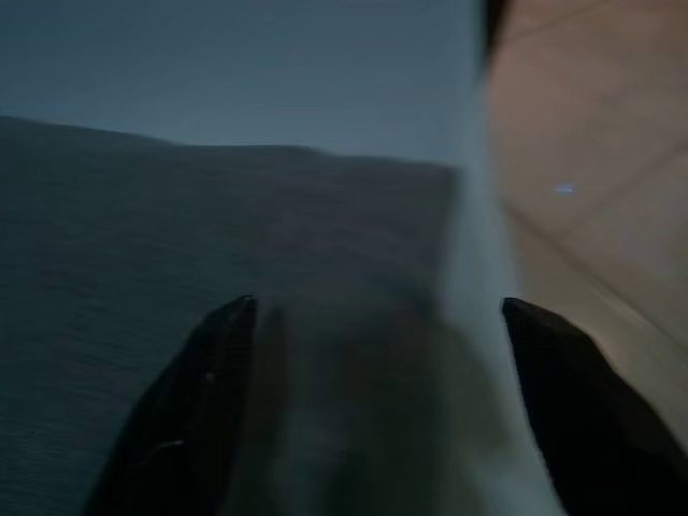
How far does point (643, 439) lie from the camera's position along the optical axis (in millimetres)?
66

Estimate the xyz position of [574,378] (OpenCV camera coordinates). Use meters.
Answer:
(0.042, 0.023, 0.079)

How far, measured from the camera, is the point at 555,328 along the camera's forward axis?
0.294 ft

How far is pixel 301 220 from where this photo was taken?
0.511 feet

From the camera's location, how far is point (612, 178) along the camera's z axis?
89.3 cm

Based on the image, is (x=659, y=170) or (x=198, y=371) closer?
(x=198, y=371)

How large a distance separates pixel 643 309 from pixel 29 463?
2.983ft

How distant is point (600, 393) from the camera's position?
0.243ft

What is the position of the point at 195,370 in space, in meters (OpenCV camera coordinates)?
(-0.027, 0.021, 0.077)

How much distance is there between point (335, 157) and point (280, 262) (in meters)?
0.064

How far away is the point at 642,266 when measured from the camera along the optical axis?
2.688ft

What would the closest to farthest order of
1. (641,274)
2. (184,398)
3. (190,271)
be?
(184,398), (190,271), (641,274)

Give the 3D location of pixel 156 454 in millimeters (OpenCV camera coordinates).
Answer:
(-28, 30, 65)

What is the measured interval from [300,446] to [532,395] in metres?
0.056

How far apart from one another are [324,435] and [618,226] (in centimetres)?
92.5

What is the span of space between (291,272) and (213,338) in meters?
0.057

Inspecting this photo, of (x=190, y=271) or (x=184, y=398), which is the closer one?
(x=184, y=398)

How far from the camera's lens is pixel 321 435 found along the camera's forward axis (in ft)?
0.362

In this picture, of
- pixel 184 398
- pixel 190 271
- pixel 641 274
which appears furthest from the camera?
pixel 641 274

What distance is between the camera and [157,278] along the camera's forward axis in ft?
0.427

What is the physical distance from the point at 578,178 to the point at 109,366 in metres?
0.968

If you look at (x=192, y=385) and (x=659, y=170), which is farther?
(x=659, y=170)

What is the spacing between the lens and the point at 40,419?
0.334 feet
